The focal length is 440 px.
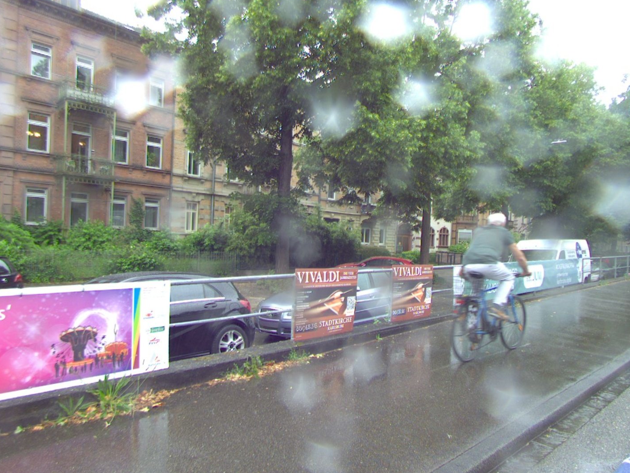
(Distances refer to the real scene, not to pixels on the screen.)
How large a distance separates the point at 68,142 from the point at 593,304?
77.8 ft

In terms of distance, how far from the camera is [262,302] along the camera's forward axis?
8.83 meters

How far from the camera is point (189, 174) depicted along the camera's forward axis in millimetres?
27606

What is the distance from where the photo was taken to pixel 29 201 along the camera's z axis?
22.1 metres

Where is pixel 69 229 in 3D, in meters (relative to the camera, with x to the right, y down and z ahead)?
(-11.97, -0.32, 20.71)

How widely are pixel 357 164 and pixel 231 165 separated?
219 inches

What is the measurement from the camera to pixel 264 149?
16544 millimetres

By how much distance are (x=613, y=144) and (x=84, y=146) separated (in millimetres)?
32662

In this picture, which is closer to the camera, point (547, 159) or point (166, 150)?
point (166, 150)

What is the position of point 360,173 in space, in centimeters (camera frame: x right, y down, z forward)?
(140, -190, 1400)

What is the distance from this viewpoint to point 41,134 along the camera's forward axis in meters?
26.2

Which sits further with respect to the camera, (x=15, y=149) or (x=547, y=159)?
(x=547, y=159)

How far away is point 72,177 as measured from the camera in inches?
856

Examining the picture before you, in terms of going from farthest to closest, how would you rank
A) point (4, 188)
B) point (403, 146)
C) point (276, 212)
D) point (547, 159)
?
point (547, 159) > point (4, 188) > point (276, 212) > point (403, 146)

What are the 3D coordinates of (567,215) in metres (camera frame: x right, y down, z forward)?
(20.78, -1.64, 38.08)

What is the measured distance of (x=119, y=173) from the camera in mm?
24597

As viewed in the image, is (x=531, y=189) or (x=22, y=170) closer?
(x=22, y=170)

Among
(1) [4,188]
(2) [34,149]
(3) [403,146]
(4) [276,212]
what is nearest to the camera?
(3) [403,146]

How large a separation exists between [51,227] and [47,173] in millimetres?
2979

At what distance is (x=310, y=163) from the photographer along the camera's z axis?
2404cm

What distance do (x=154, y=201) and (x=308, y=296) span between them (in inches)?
969

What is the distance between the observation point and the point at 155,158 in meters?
26.3

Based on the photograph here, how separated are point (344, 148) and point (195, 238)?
1357 centimetres
